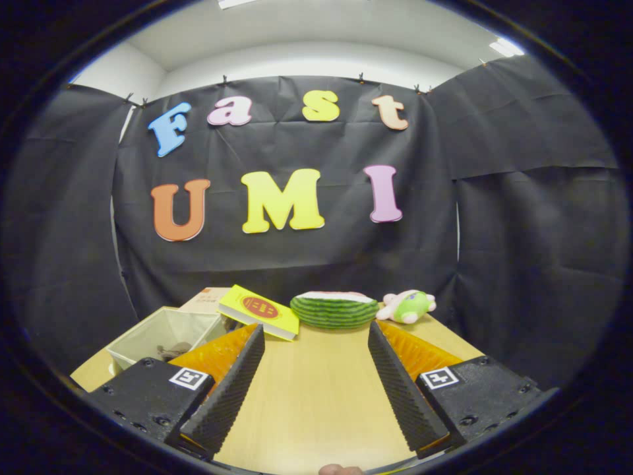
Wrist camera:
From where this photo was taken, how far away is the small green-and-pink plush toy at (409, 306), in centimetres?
62.3 cm
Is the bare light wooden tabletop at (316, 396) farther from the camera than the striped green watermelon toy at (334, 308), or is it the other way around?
the striped green watermelon toy
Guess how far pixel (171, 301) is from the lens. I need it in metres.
0.859 m
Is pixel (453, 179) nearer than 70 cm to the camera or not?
nope
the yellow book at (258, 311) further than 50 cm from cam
yep
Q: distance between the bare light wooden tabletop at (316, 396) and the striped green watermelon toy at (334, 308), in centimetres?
32.6 cm
